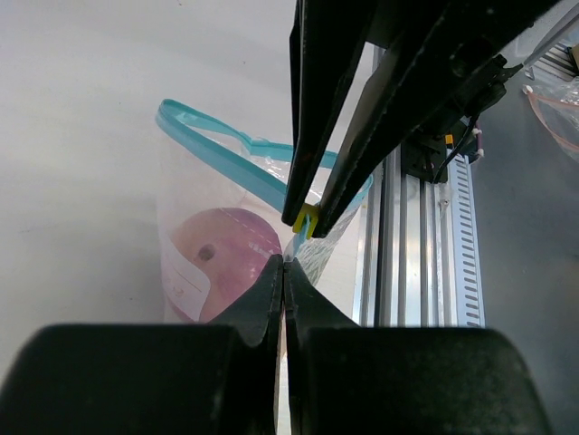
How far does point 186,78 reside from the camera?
0.429 meters

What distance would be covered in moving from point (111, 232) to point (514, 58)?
1.477 feet

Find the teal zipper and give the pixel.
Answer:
[212,151]

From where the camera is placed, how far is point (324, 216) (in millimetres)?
132

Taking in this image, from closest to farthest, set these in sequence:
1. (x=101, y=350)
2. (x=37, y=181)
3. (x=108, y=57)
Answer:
(x=101, y=350)
(x=37, y=181)
(x=108, y=57)

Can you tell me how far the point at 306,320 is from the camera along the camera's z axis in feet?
0.267

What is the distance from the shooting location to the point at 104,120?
37.0cm

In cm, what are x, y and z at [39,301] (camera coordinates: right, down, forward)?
(-20.6, 6.6, 28.6)

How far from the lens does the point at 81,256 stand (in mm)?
310

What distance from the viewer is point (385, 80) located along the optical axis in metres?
0.099

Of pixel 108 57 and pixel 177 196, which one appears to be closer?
pixel 177 196

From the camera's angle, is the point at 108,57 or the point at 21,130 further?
the point at 108,57

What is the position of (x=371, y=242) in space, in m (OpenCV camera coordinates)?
(0.095, 0.025, 0.417)

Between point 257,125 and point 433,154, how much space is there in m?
0.253

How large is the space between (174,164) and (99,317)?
0.540ft

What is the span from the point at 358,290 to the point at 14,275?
31.9 cm

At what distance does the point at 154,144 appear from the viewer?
378mm

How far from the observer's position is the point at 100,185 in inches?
13.45
